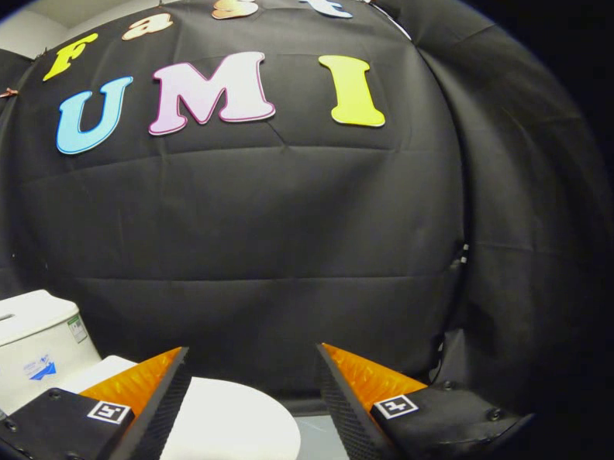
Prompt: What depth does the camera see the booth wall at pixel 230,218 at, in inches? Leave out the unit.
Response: 24

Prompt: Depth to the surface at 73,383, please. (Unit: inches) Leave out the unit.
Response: 10

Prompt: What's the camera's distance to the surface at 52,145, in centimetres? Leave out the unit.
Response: 50

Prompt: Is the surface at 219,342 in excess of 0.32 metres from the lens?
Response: yes

